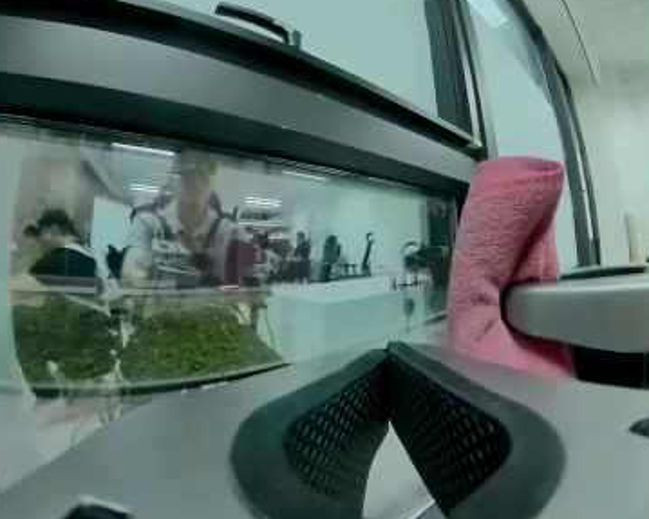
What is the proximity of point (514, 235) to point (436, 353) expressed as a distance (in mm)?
69

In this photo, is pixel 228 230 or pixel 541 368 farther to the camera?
pixel 228 230

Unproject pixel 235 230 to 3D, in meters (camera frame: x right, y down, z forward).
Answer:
(-0.112, -0.034, 0.345)

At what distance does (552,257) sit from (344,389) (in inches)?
4.67

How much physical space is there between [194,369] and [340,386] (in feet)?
0.988

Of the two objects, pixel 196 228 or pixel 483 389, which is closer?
pixel 483 389

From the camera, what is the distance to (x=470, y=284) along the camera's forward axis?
0.406 feet

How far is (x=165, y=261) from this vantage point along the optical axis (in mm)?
305

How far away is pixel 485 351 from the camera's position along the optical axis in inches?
4.41

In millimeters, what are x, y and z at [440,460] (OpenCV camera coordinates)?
(34, 68, 77)

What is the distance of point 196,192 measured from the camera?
31.7cm

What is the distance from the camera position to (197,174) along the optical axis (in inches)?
12.40

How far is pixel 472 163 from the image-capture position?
0.466 metres

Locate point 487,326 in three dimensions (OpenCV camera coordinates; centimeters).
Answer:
(7.7, 3.5, 11.7)

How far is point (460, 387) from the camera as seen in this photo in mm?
71

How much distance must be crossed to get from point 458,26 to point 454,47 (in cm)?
7.3

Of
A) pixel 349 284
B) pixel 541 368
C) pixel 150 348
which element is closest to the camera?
pixel 541 368

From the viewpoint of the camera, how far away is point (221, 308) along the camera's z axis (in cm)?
33.9

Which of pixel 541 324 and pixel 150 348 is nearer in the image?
pixel 541 324

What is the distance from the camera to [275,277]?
37.6 centimetres

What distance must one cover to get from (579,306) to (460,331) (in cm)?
5.8

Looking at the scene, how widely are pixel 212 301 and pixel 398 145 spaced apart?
12.76 inches

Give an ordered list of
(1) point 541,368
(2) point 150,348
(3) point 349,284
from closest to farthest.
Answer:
(1) point 541,368
(2) point 150,348
(3) point 349,284
